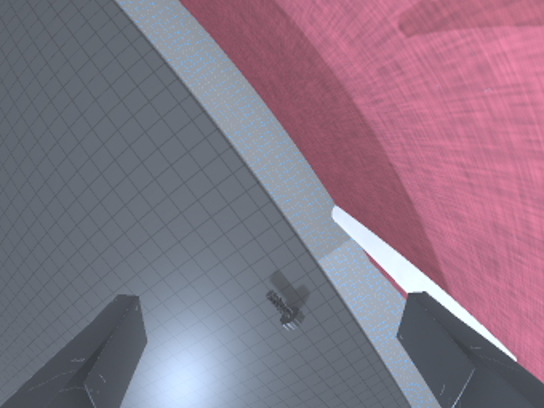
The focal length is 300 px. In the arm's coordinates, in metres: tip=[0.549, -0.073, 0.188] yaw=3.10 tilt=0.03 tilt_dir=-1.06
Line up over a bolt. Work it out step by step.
Bolt: pixel (288, 316)
Spot straight below the gripper: (262, 217)
Error right in the image ≈ 0.022 m
Error up in the image ≈ -0.076 m
Image right, in the arm's axes = (cos(yaw), sin(yaw)) = (cos(3.10), sin(3.10)) = (-0.999, 0.042)
Image up, in the arm's axes = (-sin(yaw), cos(yaw)) = (-0.042, -0.999)
Move = error right × image right + error up × image up = 0.022 × (-0.999, 0.042) + (-0.076) × (-0.042, -0.999) = (-0.019, 0.077) m
Goal = tip + move = (0.549, -0.073) + (-0.019, 0.077) = (0.530, 0.004) m
Length of the move = √((-0.019)² + 0.077²) = 0.079 m
Lined up before moving (within 0.02 m)? 0.079 ≥ 0.02, so no
